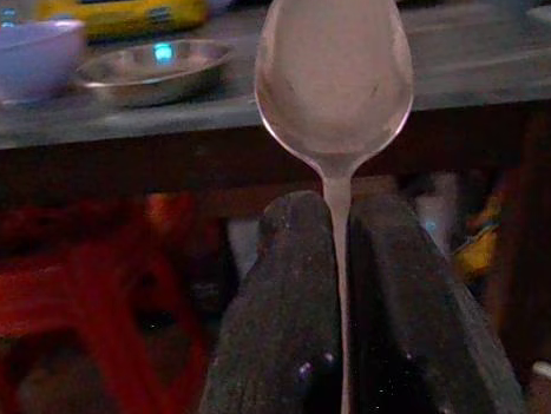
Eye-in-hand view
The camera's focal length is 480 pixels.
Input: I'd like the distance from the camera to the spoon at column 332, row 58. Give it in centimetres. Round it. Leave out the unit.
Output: 12
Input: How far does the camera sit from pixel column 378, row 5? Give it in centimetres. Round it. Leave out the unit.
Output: 12
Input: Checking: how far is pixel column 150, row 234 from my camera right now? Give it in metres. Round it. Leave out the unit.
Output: 0.88
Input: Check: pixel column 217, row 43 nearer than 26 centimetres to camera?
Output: No.
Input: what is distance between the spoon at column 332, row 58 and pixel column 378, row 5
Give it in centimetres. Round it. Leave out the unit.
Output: 2
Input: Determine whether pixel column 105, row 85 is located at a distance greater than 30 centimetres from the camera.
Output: Yes.
